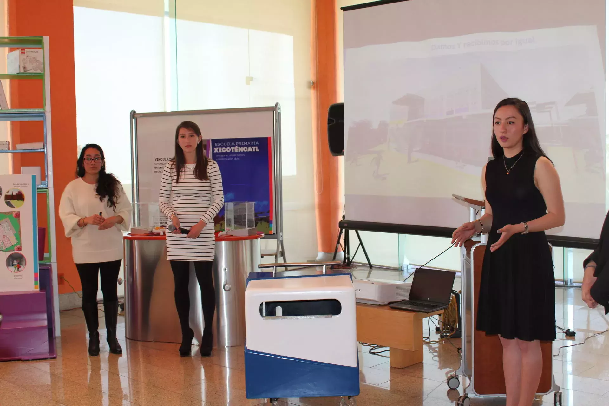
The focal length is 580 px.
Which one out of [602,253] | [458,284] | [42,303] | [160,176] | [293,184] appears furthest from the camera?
[293,184]

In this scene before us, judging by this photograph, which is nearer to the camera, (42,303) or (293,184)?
(42,303)

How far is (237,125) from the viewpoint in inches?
194

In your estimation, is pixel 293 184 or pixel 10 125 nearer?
pixel 10 125

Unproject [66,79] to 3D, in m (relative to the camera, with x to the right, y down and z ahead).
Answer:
(-2.18, -1.13, 5.35)

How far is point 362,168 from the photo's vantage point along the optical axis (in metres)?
4.54

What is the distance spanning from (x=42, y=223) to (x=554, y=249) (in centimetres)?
487

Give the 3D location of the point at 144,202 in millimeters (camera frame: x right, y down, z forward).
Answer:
(-1287, -1, 4691)

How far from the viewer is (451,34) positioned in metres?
4.02

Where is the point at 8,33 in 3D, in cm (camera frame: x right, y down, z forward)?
(-259, -148, 510)

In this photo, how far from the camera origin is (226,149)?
195 inches

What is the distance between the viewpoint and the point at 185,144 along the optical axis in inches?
147

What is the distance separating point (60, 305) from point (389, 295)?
3.26 metres

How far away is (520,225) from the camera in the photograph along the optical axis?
235 centimetres

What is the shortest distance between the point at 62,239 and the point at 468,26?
12.9 ft

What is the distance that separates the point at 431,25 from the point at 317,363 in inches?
107

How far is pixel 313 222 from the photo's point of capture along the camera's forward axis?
7.93 metres

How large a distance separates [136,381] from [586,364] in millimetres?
2677

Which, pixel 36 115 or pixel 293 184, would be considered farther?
pixel 293 184

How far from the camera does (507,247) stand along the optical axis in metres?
2.46

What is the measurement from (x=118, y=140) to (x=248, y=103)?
186 cm

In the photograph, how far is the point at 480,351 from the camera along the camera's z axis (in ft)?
9.27

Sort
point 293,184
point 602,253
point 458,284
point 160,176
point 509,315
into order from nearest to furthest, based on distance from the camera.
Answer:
point 602,253, point 509,315, point 160,176, point 458,284, point 293,184
